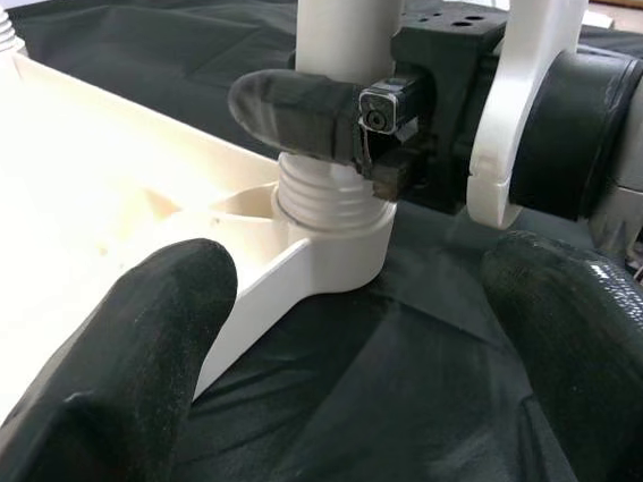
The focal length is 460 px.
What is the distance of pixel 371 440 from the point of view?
0.493 ft

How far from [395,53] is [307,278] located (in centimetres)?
9.6

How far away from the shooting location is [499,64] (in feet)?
0.363

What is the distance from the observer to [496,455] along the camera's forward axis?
14.9 centimetres

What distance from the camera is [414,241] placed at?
8.94 inches

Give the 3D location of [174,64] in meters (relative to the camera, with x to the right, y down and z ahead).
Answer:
(-0.123, -0.148, 0.379)

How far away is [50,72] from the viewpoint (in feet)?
0.903

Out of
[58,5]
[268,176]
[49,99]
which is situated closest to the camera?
[268,176]

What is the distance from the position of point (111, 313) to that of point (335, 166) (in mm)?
109

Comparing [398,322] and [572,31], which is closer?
[572,31]

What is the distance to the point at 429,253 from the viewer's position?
22.1cm

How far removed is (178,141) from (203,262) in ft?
0.535

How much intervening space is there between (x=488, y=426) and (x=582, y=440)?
9.6 centimetres

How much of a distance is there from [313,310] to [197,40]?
13.15 inches

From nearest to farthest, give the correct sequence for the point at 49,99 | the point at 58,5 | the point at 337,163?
the point at 337,163
the point at 49,99
the point at 58,5

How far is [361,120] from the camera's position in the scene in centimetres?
12.3

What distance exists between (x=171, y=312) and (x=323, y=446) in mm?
98

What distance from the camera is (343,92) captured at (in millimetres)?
135

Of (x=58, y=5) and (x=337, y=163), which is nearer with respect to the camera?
(x=337, y=163)

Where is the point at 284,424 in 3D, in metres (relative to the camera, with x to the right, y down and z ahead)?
(-0.012, 0.061, 0.154)

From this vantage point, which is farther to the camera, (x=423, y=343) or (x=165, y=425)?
(x=423, y=343)

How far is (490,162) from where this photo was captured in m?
0.114

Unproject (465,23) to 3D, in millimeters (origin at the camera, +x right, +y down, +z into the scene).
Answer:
(39, -59, 122)
